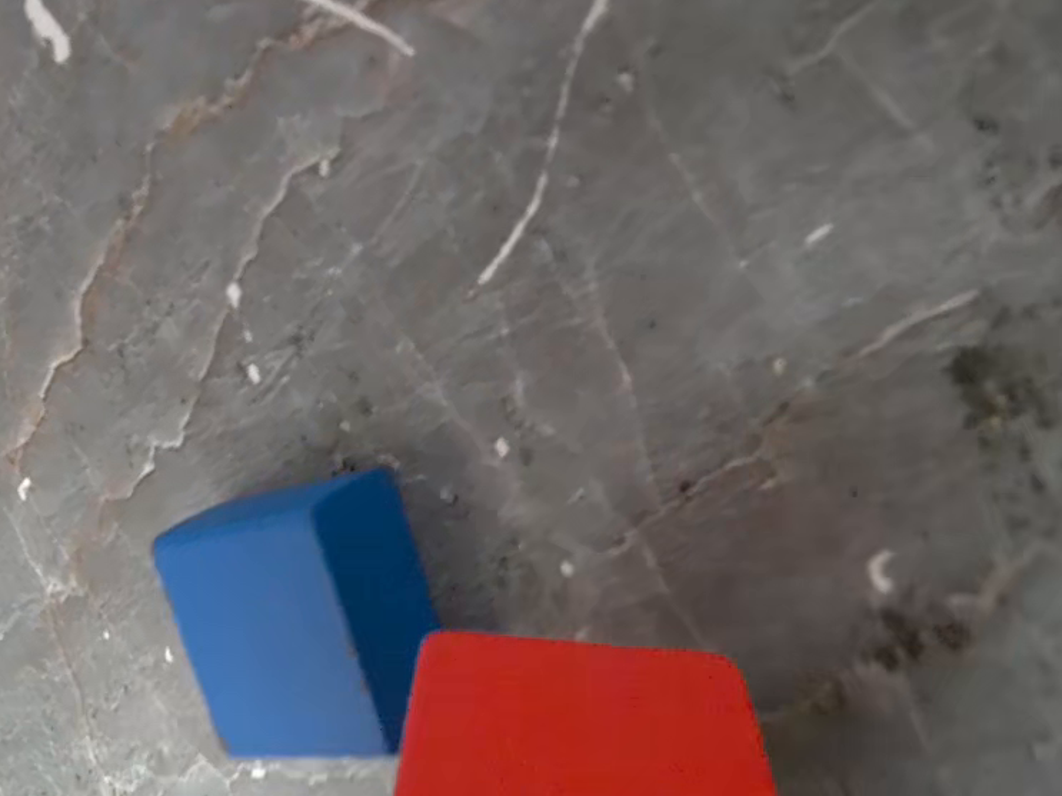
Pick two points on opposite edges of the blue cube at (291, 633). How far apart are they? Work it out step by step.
Physical span ~ 3.2 cm
Edges: (192, 664), (428, 591)
Apparent span = sqrt((428 - 192)**2 + (664 - 591)**2) = 247 px
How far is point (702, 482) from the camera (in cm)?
9.7
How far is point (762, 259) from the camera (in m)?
0.09
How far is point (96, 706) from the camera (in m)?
0.17
